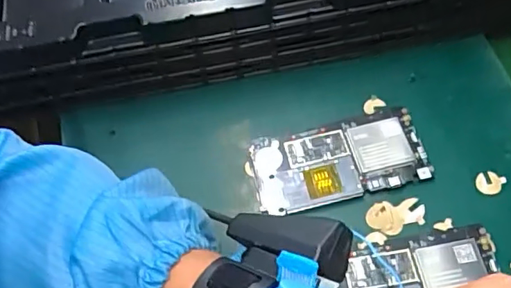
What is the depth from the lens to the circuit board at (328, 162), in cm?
39.3
